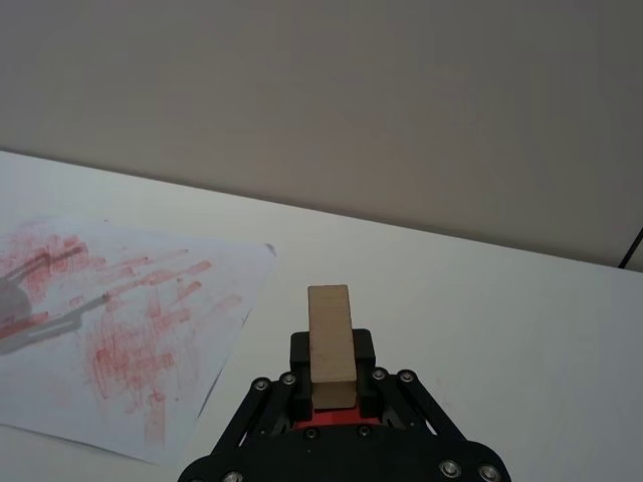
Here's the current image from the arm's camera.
Input: Let me know whether the stamp located at 331,345 is farther from the camera than 15 inches. (Y/N)
Output: N.
Input: Estimate the true distance between the stamp located at 331,345 and the spot at 330,243. Use inches.
Output: ~9.6 inches.
Input: What is the depth value of the spot at 507,60? Use inches.
Output: ~11.2 inches.
Input: Who is nearer to the camera, the spot at 263,240 or the spot at 573,160?
Output: The spot at 573,160.
